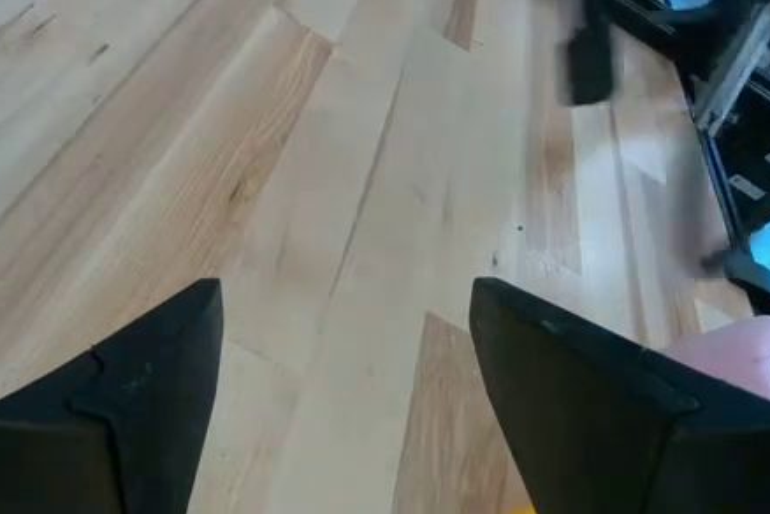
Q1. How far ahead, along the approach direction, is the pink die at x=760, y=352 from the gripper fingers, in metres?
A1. 0.071

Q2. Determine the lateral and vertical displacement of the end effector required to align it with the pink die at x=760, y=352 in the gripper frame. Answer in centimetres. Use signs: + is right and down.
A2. +14.8, +5.9

